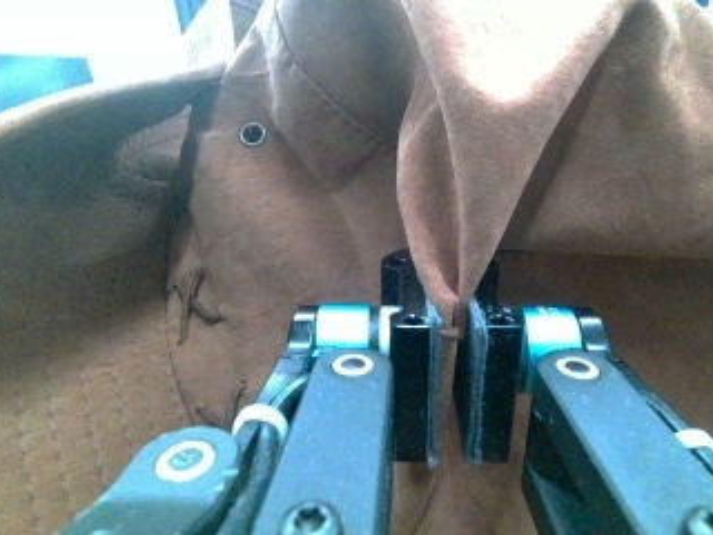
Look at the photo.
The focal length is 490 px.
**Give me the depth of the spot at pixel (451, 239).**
The camera's distance to the spot at pixel (451, 239) comes out to 10.8 cm.

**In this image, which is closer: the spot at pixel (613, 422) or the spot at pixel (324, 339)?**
Between the spot at pixel (613, 422) and the spot at pixel (324, 339), the one closer to the camera is the spot at pixel (613, 422).

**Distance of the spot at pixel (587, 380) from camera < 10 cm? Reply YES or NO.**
YES

